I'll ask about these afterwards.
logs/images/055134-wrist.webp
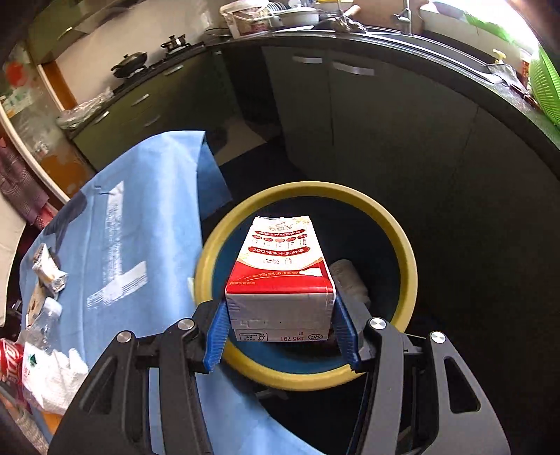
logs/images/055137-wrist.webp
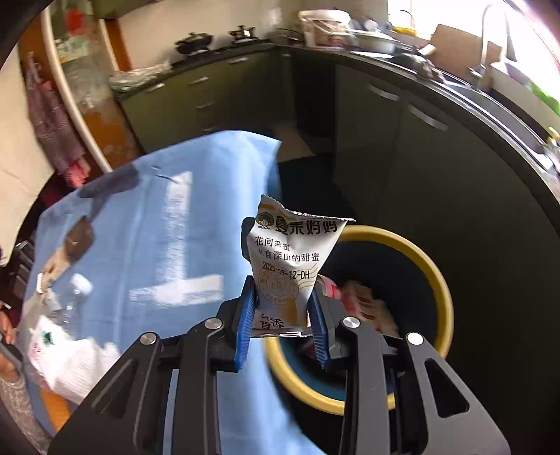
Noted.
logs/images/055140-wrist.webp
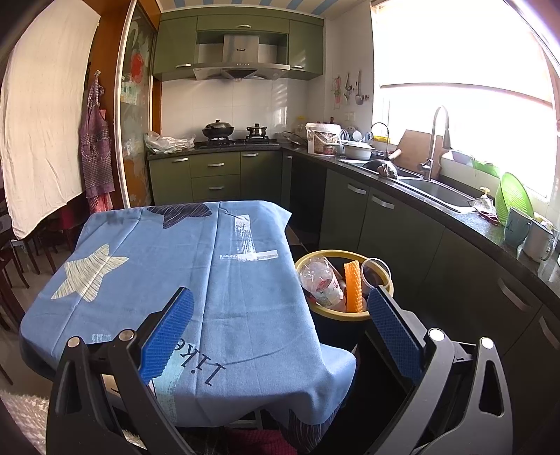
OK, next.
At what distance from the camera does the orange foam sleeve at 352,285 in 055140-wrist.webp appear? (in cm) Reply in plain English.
The camera is 40.0 centimetres from the orange foam sleeve at 352,285 in 055140-wrist.webp.
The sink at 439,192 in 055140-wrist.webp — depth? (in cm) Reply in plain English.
Somewhere near 84.5 centimetres.
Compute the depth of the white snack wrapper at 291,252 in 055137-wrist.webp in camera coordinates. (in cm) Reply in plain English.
I'd estimate 9.9 centimetres.
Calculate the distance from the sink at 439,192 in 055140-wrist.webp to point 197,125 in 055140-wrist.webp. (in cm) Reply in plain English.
approx 231.3 centimetres
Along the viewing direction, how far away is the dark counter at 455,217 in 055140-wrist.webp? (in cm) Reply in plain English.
I'd say 46.7 centimetres.
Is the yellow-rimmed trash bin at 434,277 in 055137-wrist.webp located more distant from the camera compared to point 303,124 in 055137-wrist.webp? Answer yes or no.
no
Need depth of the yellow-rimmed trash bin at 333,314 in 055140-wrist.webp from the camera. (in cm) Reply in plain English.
About 35.2 centimetres.
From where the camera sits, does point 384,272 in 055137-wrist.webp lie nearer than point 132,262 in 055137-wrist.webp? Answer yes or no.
no
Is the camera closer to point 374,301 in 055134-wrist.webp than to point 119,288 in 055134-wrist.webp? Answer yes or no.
no
